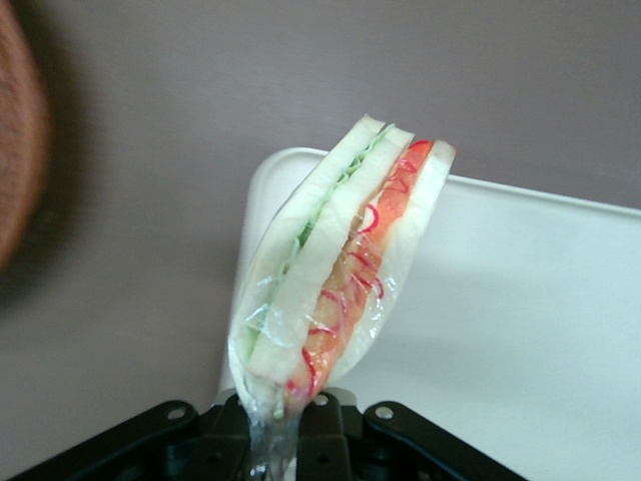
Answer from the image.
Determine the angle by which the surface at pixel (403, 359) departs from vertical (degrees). 90°
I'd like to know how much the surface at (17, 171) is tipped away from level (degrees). 1°
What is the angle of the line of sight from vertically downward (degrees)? 8°
